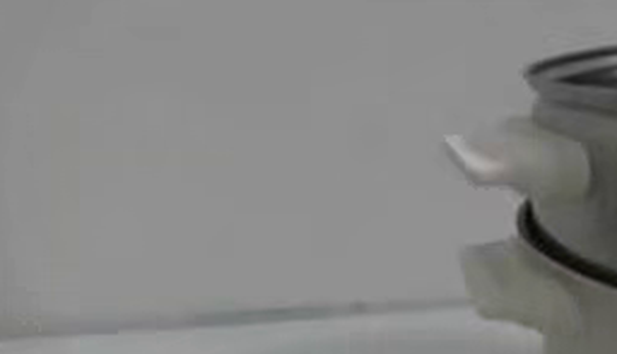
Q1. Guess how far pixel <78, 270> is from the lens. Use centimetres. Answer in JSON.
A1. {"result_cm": 67.1}

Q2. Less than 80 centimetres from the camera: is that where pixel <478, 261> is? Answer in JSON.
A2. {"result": true}

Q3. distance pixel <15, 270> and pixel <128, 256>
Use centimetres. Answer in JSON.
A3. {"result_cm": 10.2}

